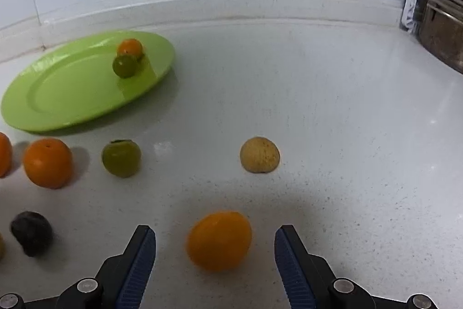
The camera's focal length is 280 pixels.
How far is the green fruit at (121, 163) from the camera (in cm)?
19.7
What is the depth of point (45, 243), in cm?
14.7
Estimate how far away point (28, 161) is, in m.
0.177
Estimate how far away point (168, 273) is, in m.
0.151
